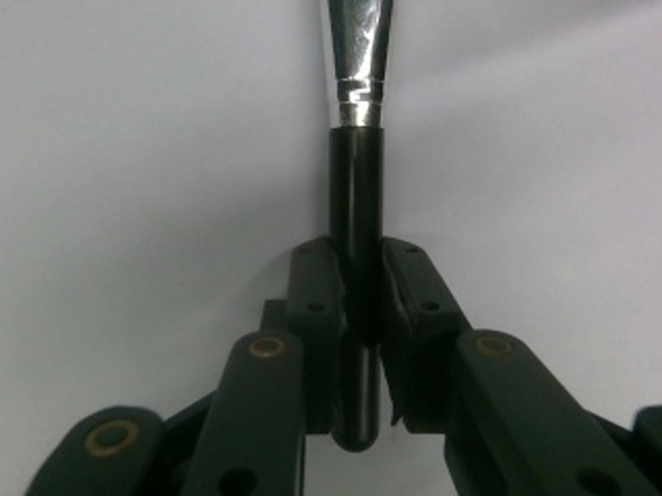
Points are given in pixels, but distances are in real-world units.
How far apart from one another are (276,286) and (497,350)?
0.177 ft

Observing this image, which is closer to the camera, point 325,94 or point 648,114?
point 325,94

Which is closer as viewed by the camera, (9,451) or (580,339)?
(9,451)

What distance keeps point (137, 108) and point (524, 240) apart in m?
0.10

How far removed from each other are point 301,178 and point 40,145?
0.179ft

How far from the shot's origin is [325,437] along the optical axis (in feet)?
0.37

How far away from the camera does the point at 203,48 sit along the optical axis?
0.309ft

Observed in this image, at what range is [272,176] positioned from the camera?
10.1 centimetres

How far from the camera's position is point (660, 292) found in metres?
0.13

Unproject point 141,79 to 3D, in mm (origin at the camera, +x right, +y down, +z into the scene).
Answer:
(-40, -35, 92)

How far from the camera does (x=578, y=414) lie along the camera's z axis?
5.3 cm

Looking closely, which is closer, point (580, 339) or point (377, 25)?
point (377, 25)

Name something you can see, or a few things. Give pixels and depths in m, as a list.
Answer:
- held brush (354, 207): 0.084 m

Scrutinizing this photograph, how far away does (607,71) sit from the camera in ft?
0.39

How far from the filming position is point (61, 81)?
88 millimetres

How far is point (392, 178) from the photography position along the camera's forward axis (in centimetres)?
10.8

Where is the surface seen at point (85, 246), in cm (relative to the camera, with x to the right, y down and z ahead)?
(-5.2, 0.0, 9.3)

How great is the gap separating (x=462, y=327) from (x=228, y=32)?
7.6 cm
